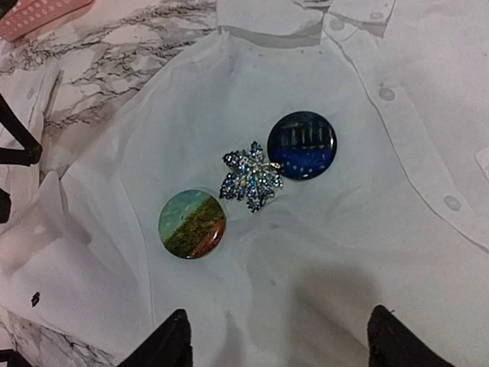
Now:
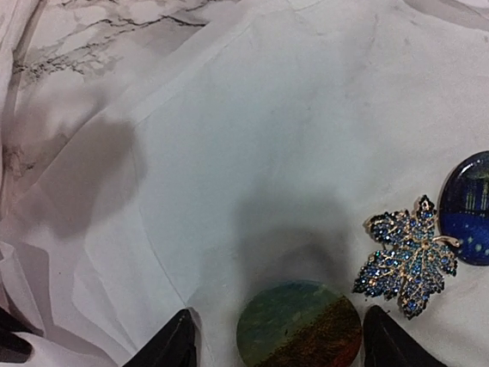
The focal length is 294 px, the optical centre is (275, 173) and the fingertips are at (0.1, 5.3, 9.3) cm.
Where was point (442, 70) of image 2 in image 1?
[274, 75]
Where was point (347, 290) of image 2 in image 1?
[215, 195]
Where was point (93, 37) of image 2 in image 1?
[93, 102]
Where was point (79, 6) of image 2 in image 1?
[82, 84]
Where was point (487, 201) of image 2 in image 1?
[296, 139]
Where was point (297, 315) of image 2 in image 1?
[187, 207]
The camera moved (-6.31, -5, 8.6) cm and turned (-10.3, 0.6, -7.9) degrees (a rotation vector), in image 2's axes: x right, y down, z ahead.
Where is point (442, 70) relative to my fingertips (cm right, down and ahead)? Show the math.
Match in image 1: (274, 75)
Lens distortion: too large to triangulate
Estimated depth: about 10.2 cm
Right of the camera: about 6.8 cm
Down from the camera: about -4.2 cm
Offset = (right, down, depth) - fingertips = (6.8, -4.2, 10.2) - (0.1, 5.3, 9.3) = (6.7, -9.5, 0.9) cm
Between the fingers? no
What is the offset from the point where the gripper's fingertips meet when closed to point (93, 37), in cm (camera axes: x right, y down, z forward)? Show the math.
Match in image 1: (93, 102)
Lens distortion: too large to triangulate
Estimated depth: about 12.0 cm
Right of the camera: about -9.4 cm
Down from the camera: about -7.0 cm
Offset = (right, down, depth) - fingertips = (-9.4, -7.0, 12.0) - (0.1, 5.3, 9.3) = (-9.5, -12.3, 2.7) cm
Between the fingers? no
